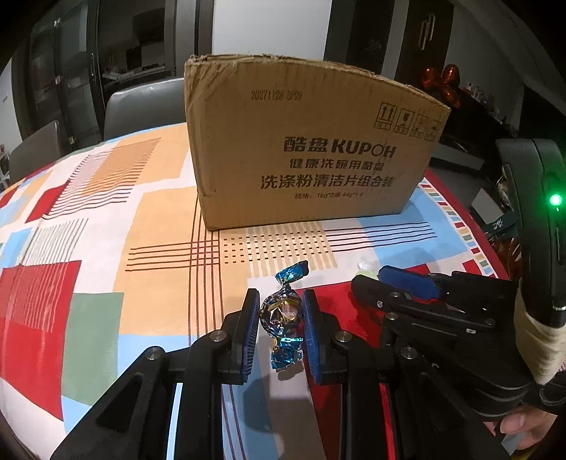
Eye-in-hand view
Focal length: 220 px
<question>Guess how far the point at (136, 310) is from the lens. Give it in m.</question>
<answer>0.143 m</answer>
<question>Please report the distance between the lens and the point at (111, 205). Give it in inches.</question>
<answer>8.6 in</answer>
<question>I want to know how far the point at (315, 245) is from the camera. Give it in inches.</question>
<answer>8.0 in</answer>
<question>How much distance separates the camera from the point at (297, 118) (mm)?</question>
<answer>131 mm</answer>
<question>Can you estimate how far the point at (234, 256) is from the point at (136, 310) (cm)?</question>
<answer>10.0 cm</answer>
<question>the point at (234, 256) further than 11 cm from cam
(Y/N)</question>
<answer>Y</answer>
